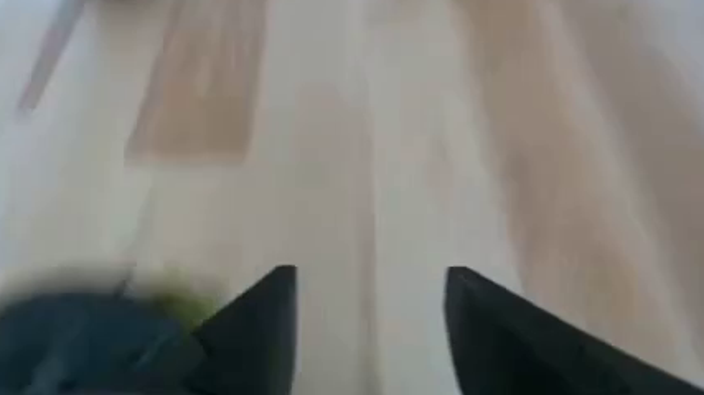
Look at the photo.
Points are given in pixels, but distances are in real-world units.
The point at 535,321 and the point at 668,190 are thirteen centimetres apart.
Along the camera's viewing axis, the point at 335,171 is nineteen centimetres out.
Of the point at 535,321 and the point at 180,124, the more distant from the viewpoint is the point at 180,124.
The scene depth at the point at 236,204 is eighteen centimetres.
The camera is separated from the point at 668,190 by nineteen centimetres.
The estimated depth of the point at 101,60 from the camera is twenty-three centimetres.
